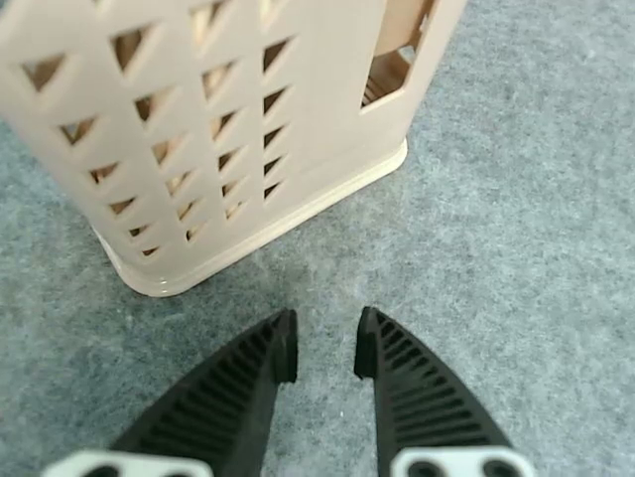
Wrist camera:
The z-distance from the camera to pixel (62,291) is 6.7 in.
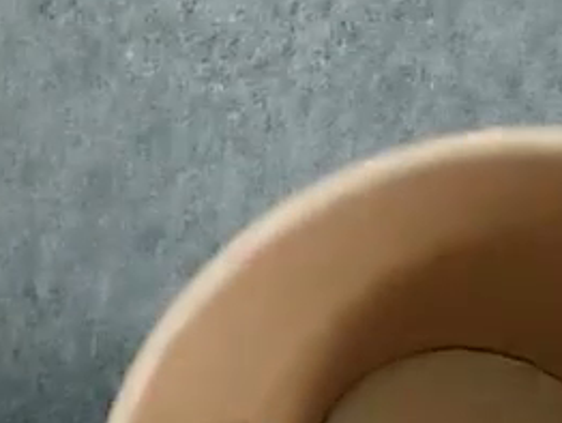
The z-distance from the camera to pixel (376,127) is 12.0 in.
